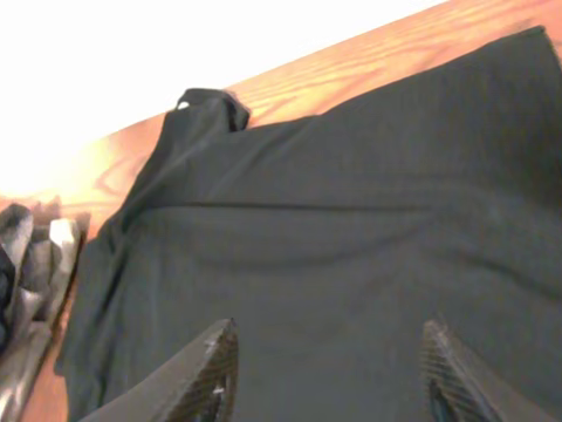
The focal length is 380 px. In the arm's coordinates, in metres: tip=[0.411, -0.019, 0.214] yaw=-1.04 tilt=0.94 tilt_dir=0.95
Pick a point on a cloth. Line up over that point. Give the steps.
Cloth: pixel (374, 217)
Going straight down, the gripper lands at: (480, 364)
Error right in the picture ≈ -0.078 m
Error up in the picture ≈ 0.128 m
Picture right, in the arm's axes = (cos(yaw), sin(yaw)) = (cos(-1.04), sin(-1.04)) = (0.506, -0.862)
Picture up, in the arm's axes = (-sin(yaw), cos(yaw)) = (0.862, 0.506)
Move = error right * picture right + error up * picture up = -0.078 * (0.506, -0.862) + 0.128 * (0.862, 0.506) = (0.071, 0.132) m
Target = tip + move = (0.411, -0.019) + (0.071, 0.132) = (0.482, 0.113) m
Length of the move = sqrt(0.071^2 + 0.132^2) = 0.150 m
Lined up to begin with (within 0.02 m)? 0.150 >= 0.02, so no
